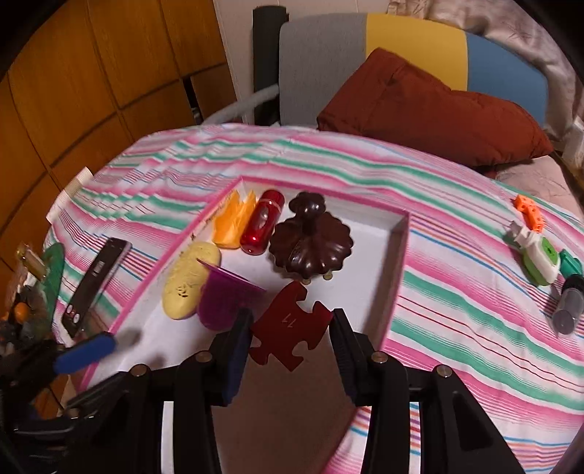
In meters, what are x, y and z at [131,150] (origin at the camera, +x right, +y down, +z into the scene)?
(-0.536, -0.351, 0.556)

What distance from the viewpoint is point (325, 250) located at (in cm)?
15.3

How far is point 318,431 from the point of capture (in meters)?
0.110

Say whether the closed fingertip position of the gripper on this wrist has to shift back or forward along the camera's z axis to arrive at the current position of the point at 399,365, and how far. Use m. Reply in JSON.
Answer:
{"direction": "back", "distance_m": 0.059}

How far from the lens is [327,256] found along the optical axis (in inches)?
5.97

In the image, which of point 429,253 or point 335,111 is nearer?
point 429,253

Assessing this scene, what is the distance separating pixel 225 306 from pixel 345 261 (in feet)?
0.338

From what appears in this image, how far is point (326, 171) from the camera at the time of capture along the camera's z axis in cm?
27.4

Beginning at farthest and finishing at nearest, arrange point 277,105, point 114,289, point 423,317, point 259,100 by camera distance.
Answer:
point 277,105
point 259,100
point 114,289
point 423,317

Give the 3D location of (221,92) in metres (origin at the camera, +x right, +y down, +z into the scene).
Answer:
(-0.412, -0.969, 1.038)

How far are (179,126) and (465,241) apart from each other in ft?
4.027

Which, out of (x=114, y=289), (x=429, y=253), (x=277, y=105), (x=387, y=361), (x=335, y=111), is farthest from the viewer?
(x=277, y=105)

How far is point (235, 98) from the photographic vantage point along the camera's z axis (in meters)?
1.163

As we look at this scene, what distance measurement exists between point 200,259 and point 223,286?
45 millimetres

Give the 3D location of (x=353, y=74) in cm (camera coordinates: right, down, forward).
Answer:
(13.6, -38.8, 35.4)

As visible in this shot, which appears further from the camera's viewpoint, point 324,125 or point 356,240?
point 324,125

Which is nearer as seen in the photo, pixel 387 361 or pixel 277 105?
pixel 387 361

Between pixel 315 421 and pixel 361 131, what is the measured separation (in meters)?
0.463

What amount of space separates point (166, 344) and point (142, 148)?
64.9 centimetres

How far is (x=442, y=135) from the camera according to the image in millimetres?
300

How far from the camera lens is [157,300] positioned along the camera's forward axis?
0.182m

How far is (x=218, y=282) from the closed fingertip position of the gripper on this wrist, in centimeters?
5.7

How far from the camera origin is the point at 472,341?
0.420 feet

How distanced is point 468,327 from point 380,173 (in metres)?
0.212

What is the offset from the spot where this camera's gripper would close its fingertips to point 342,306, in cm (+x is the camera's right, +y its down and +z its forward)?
(3.7, 0.2, 3.3)

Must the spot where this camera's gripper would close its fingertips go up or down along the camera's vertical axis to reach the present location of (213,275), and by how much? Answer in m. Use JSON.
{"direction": "up", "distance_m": 0.022}

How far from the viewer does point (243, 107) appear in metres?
0.659
